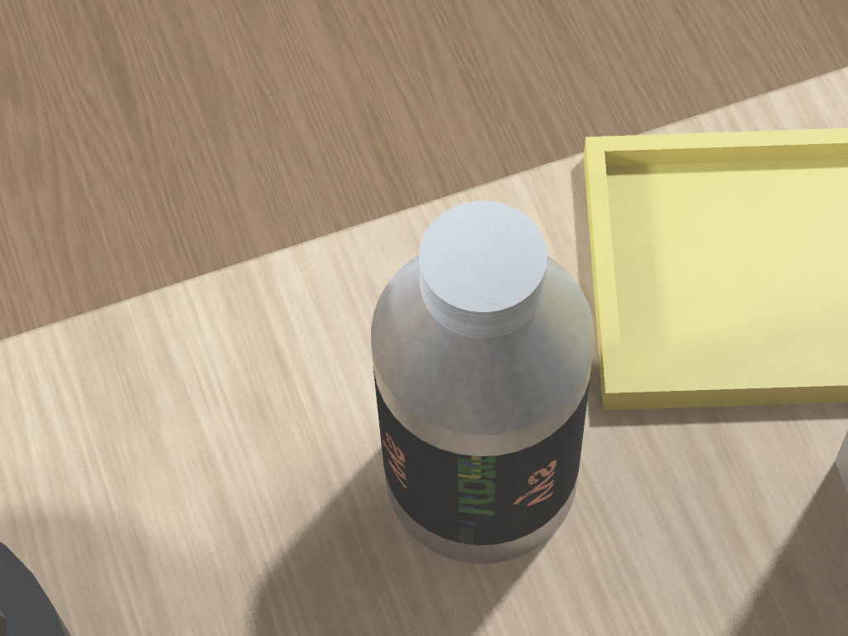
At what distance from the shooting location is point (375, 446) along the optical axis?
555 millimetres

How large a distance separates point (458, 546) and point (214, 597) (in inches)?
2.82

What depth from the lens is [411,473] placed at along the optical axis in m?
0.50

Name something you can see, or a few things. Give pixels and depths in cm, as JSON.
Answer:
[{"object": "bottle", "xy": [482, 386], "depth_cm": 45.1}]

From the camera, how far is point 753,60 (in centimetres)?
155.8

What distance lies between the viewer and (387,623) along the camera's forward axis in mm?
529

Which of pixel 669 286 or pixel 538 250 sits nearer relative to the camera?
pixel 538 250

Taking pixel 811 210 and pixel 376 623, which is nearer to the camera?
pixel 376 623

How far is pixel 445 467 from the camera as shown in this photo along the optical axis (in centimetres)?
48.0

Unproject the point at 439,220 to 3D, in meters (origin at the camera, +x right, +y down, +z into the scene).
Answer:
(0.004, -0.023, 0.441)

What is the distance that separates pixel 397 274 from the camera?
0.48 meters

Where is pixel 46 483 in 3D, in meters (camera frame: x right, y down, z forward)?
(-0.111, 0.049, 0.552)

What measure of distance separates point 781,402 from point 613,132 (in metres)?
0.99

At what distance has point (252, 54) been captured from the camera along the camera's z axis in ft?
5.16

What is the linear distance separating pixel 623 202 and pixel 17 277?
0.97m

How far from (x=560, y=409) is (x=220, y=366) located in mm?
143

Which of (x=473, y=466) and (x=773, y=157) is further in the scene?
(x=773, y=157)

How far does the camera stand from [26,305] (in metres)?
1.47
